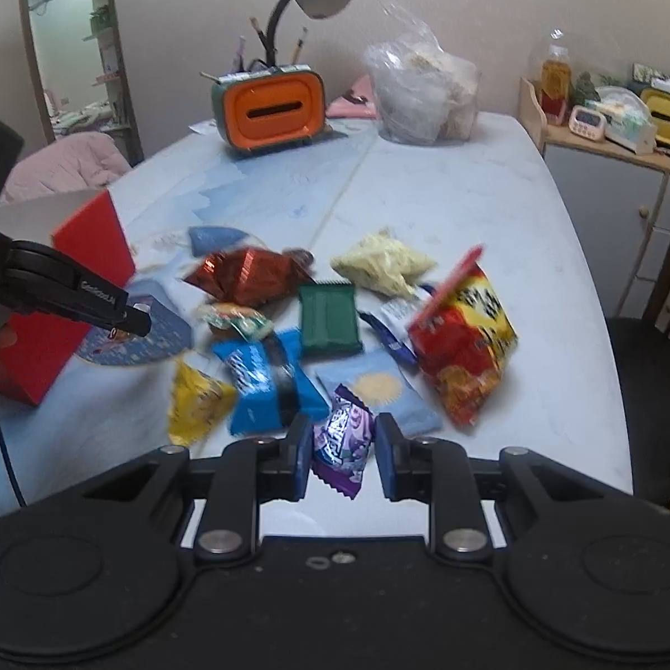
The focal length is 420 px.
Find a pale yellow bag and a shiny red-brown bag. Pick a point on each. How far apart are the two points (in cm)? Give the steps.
Pale yellow bag: at (386, 262), depth ≈ 34.5 cm
Shiny red-brown bag: at (247, 274), depth ≈ 33.0 cm
Difference in the image plane ≈ 11.5 cm
Depth difference = 34.5 − 33.0 = 1.5 cm
Total distance = √(difference in the image plane² + depth difference²) = √(11.5² + 1.5²) = 11.6 cm
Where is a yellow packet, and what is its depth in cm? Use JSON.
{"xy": [198, 402], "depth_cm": 26.0}
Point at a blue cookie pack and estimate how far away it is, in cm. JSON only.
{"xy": [270, 386], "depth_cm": 26.4}
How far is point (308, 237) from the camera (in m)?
0.461
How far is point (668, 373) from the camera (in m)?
0.651
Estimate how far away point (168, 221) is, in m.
0.523
